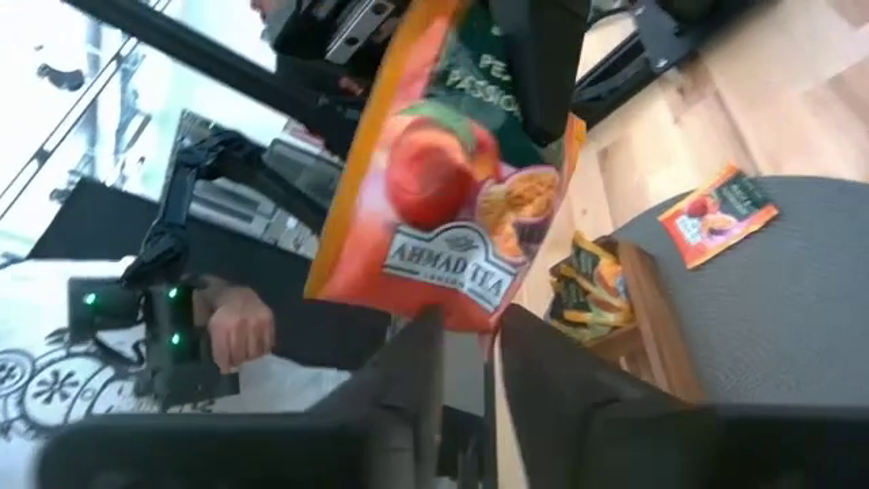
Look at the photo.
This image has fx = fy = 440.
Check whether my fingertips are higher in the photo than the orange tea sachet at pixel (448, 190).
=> No.
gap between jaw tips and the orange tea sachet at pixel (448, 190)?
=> 1.3 inches, roughly.
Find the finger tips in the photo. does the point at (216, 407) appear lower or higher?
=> The point at (216, 407) is lower in the photo.
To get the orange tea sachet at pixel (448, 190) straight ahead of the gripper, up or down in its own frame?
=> It's up.
